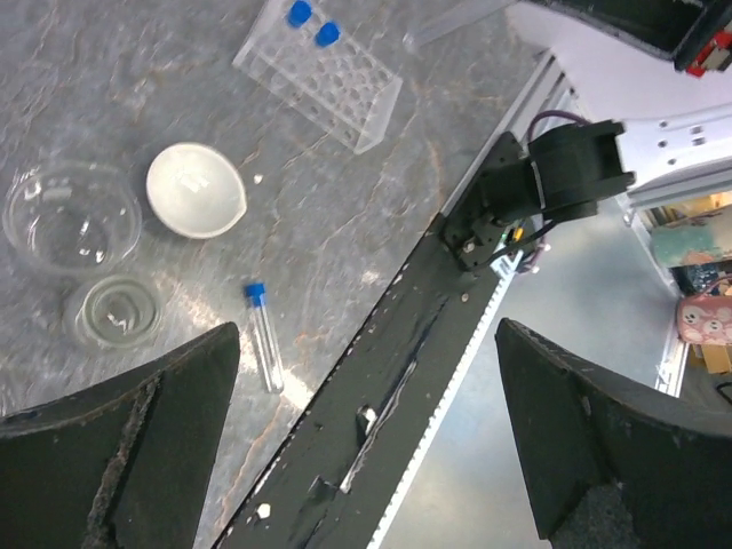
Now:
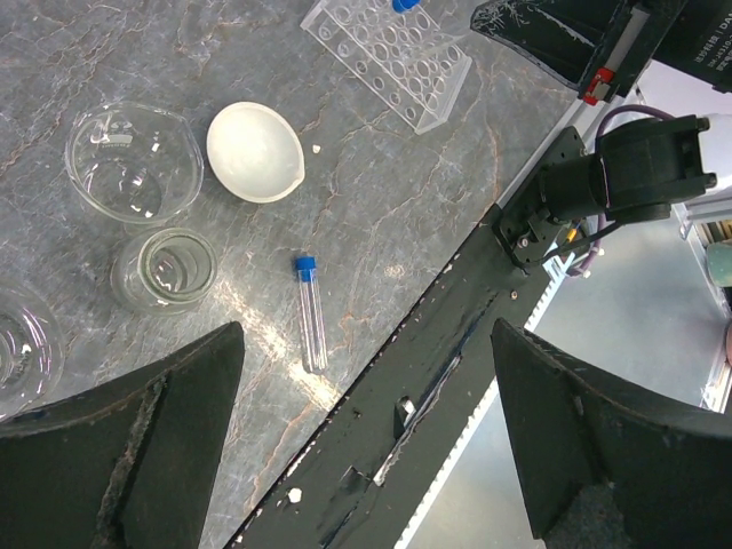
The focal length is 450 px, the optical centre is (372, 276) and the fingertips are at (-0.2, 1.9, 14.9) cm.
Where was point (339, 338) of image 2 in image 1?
[296, 356]
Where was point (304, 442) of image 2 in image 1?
[269, 458]
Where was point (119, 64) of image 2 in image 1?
[54, 118]
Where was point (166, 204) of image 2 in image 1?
[113, 246]
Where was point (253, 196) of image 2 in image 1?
[198, 231]
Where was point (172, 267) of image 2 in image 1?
[123, 307]
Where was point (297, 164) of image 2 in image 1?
[239, 197]
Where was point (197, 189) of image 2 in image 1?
[138, 233]
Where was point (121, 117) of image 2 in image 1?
[58, 173]
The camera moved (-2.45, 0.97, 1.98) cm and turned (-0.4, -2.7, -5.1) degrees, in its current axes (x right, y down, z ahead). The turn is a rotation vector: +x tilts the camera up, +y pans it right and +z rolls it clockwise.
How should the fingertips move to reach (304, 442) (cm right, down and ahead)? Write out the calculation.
Match in image 1: (269, 458)
Lens distortion: small
Corrected for the turn = (269, 458) rotated by (0.4, 2.7, 5.1) degrees = (276, 444)
Disparity in x = 276 − 304 = -28 px
Pixels from centre = 276 − 372 = -96 px
Depth = (focal length × move right − pixels from centre × move ahead) / disparity = (450 × (-2.45) − (-96) × 1.98) / (-28) = (-1102.5 − (-190.08)) / (-28) = -912.42 / (-28) = 32.6 cm
Right of the camera = (x − centre x) × depth / focal length = (304 − 372) × 32.6 / 450 = -4.9 cm
Down from the camera = (y − centre y) × depth / focal length = (442 − 276) × 32.6 / 450 = 12.0 cm
Offset = (right, down, depth) − fingertips = (-4.9, 12.0, 32.6) − (-0.2, 1.9, 14.9) = (-4.7, 10.1, 17.7) cm
If I closed now, would that point be between the fingertips? no
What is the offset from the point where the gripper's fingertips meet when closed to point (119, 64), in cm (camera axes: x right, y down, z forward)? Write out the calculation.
Match in image 1: (54, 118)
Lens distortion: small
Corrected for the turn = (54, 118) rotated by (0.4, 2.7, 5.1) degrees = (99, 93)
Disparity in y = 93 − 64 = 29 px
Pixels from centre = 93 − 276 = -183 px
Depth = (focal length × move down − pixels from centre × move ahead) / disparity = (450 × 0.97 − (-183) × 1.98) / 29 = (436.5 − (-362.34)) / 29 = 798.84 / 29 = 27.5 cm
Right of the camera ≈ -15.7 cm
Down from the camera ≈ -13.1 cm
Offset = (right, down, depth) − fingertips = (-15.7, -13.1, 27.5) − (-0.2, 1.9, 14.9) = (-15.5, -15.0, 12.6) cm
If I closed now, would that point be between the fingertips? no
